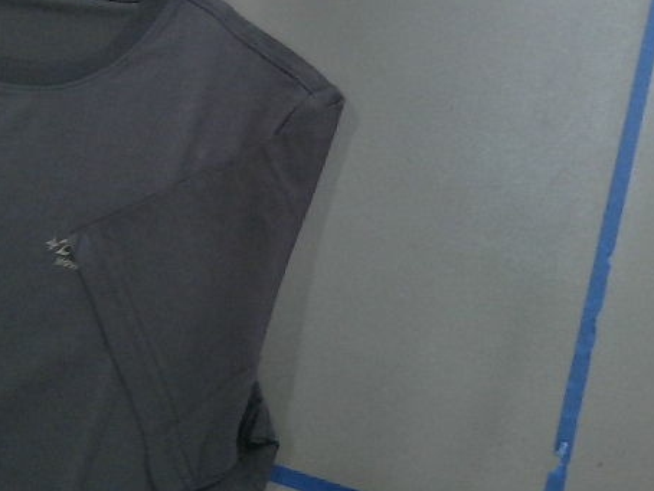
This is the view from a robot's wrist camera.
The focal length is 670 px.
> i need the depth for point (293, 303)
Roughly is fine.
Somewhere near 0.41 metres.
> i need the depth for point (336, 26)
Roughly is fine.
Somewhere near 0.45 metres.
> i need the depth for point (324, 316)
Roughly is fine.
Somewhere near 0.40 metres.
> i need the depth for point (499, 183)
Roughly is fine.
Somewhere near 0.41 metres.
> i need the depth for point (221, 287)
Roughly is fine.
Somewhere near 0.41 metres.
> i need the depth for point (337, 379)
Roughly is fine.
Somewhere near 0.39 metres.
